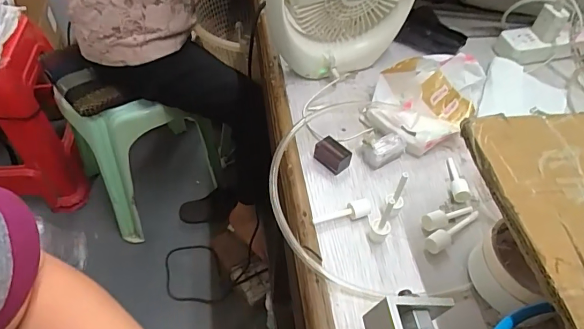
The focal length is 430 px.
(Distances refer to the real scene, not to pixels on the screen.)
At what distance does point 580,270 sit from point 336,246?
8.52 inches

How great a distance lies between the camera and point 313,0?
0.523 metres

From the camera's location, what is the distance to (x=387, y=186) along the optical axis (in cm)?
49.0

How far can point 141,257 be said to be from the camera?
1.202m

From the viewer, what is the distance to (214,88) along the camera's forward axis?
88.1cm

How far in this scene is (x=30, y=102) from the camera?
1072 millimetres

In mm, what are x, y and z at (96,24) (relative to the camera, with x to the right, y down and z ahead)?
(-375, -268, 828)

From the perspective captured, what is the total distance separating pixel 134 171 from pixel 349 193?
43.61 inches

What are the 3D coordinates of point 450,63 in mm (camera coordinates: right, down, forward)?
(198, -126, 536)

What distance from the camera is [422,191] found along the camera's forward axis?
48.7 cm

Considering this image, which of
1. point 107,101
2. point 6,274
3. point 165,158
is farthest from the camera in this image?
point 165,158

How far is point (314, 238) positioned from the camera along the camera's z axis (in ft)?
1.450

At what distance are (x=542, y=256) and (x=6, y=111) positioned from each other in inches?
45.28

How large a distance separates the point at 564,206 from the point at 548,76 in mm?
413

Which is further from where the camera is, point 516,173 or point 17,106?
point 17,106

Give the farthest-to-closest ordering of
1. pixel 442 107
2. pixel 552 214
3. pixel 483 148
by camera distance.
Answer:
pixel 442 107 → pixel 483 148 → pixel 552 214

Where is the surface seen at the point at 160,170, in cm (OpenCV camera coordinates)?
(-43.2, 2.0, 141.5)

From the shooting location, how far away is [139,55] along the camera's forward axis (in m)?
0.863

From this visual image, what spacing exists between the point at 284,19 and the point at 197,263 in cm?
82.9

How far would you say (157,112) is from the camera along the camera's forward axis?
0.953 m

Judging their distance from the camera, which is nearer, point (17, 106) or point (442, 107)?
point (442, 107)

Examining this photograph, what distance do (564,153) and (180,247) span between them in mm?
1056
